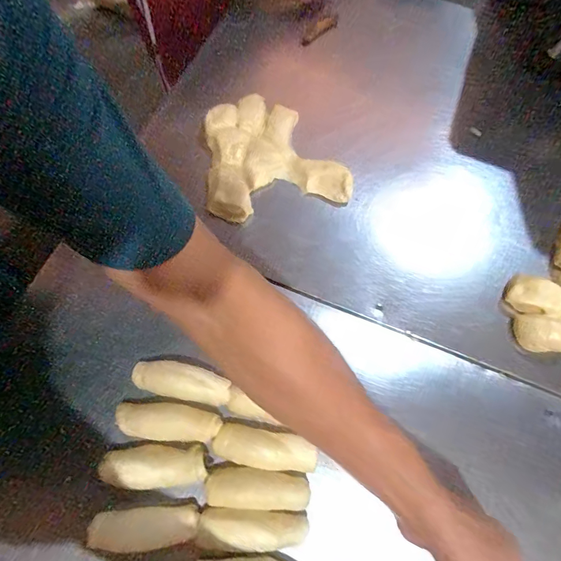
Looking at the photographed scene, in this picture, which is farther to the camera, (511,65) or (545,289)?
(511,65)

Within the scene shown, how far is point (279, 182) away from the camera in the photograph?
0.54 meters

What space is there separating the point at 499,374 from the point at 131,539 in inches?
17.07

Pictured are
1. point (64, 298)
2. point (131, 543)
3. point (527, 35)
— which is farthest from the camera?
point (527, 35)

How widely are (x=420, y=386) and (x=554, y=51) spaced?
566 mm

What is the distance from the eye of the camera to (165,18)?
742 mm

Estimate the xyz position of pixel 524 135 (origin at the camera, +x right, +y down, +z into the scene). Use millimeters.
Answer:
(499, -296, 790)

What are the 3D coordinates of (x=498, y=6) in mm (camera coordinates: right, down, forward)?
(349, -438, 619)

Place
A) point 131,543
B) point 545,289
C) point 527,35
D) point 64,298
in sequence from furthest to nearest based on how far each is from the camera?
point 527,35
point 545,289
point 64,298
point 131,543

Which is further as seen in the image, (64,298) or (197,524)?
(64,298)

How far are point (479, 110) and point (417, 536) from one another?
809 millimetres

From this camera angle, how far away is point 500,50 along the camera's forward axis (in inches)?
26.49

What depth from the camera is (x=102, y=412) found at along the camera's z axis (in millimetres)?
427

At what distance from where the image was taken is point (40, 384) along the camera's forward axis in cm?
40.7

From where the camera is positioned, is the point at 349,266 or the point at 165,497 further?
the point at 349,266

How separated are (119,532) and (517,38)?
885 millimetres

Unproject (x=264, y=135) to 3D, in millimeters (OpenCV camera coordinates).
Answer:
(-23, -206, 551)

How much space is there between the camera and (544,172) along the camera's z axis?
836 mm

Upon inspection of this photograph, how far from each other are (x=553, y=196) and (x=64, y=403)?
1000 millimetres

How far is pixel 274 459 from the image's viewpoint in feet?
1.27

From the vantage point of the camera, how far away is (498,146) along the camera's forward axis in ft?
2.77

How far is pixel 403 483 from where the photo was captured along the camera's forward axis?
279mm

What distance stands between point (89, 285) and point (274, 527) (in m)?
0.31
